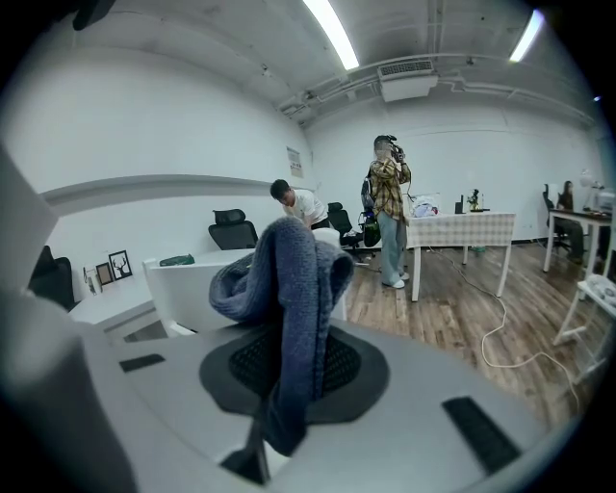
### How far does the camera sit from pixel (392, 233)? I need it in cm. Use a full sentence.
The camera sees pixel (392, 233) at a depth of 130 cm.

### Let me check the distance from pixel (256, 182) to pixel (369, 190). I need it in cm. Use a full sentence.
Taking depth into account, pixel (256, 182) and pixel (369, 190) are 136 cm apart.

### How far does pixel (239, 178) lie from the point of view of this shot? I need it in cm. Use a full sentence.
In this image, the depth of pixel (239, 178) is roughly 147 cm.

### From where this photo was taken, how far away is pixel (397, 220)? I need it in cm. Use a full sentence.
Pixel (397, 220) is at a depth of 128 cm.

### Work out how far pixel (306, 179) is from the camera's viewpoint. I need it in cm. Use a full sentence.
Looking through the camera, pixel (306, 179) is about 270 cm away.

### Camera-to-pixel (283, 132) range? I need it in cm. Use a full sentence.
From the look of it, pixel (283, 132) is 214 cm from the camera.

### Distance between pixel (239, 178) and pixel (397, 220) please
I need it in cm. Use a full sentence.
The distance from pixel (239, 178) to pixel (397, 220) is 174 cm.

